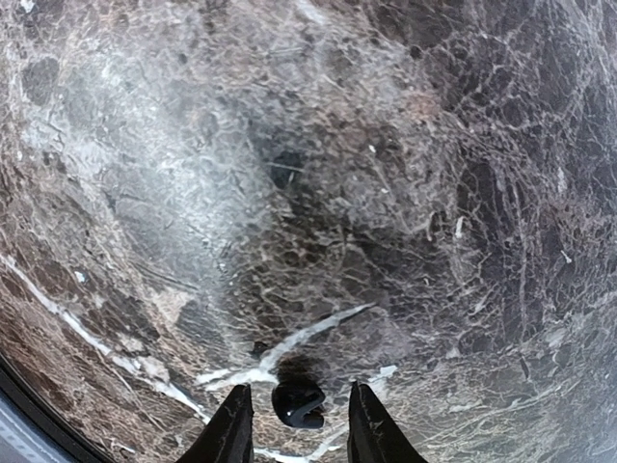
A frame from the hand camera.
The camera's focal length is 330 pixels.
Q: Break down the path from the hand to the small black earbud into its three gripper-frame parts.
A: Left: 0.0 centimetres, down: 0.6 centimetres, forward: 0.2 centimetres.
